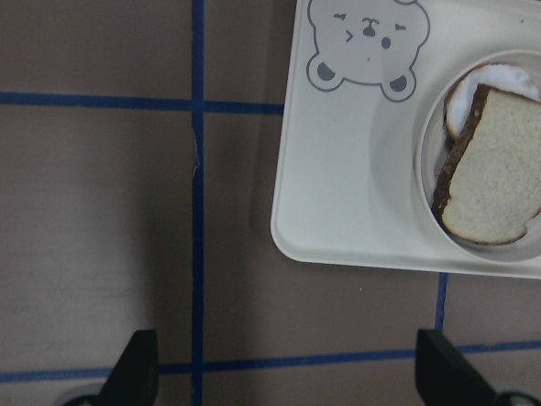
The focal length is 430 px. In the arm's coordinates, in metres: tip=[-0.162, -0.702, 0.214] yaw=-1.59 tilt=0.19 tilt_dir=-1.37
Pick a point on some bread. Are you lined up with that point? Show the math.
Bread: at (487, 195)
Spot straight below the gripper: (219, 236)
Offset right in the image ≈ 0.235 m
Offset up in the image ≈ 0.031 m
Image right, in the arm's axes = (cos(yaw), sin(yaw)) = (cos(-1.59), sin(-1.59)) = (-0.019, -1.000)
Image up, in the arm's axes = (-sin(yaw), cos(yaw)) = (1.000, -0.019)
Move = offset right × image right + offset up × image up = 0.235 × (-0.019, -1.000) + 0.031 × (1.000, -0.019) = (0.027, -0.236) m
New position = tip + move = (-0.162, -0.702) + (0.027, -0.236) = (-0.135, -0.938) m
Distance to move = √(0.027² + (-0.236)²) = 0.238 m
Lined up (within 0.02 m)? 0.238 ≥ 0.02, so no
